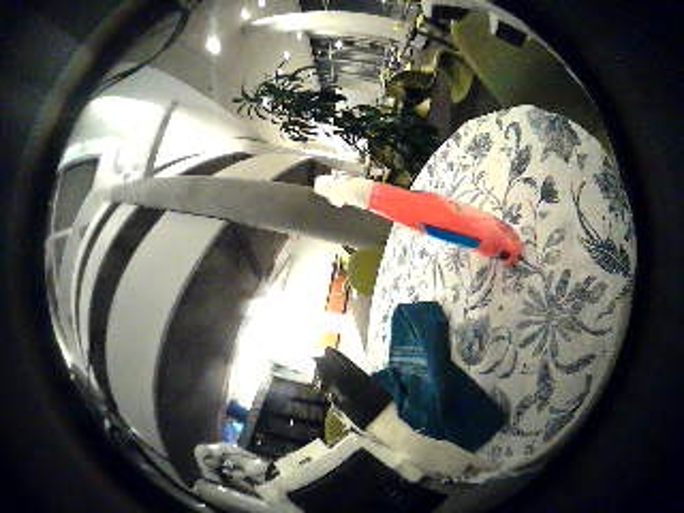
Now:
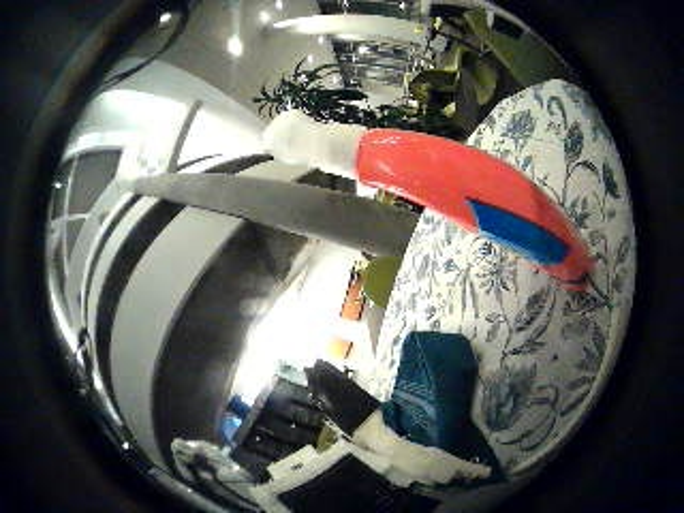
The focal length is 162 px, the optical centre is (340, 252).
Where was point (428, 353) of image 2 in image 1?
[414, 317]
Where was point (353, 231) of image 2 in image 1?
[336, 227]
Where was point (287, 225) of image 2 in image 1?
[271, 224]
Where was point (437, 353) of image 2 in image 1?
[420, 316]
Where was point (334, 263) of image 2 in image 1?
[315, 259]
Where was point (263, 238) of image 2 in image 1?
[246, 238]
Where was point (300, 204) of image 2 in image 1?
[283, 203]
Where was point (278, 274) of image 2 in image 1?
[263, 273]
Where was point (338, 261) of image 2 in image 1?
[320, 257]
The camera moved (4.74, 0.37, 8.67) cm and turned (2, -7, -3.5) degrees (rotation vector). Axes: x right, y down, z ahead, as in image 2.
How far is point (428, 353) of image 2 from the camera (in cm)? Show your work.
In image 1: (414, 317)
Lens distortion: too large to triangulate
Estimated depth ≈ 19.5 cm
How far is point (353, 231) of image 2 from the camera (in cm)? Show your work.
In image 1: (336, 227)
Lens distortion: small
Without the rotation = (336, 227) rotated by (-2, 7, 3.5) degrees = (357, 233)
Shift in x = 357 - 353 = 4 px, too small to triangulate
Estimated depth ≈ 170.7 cm
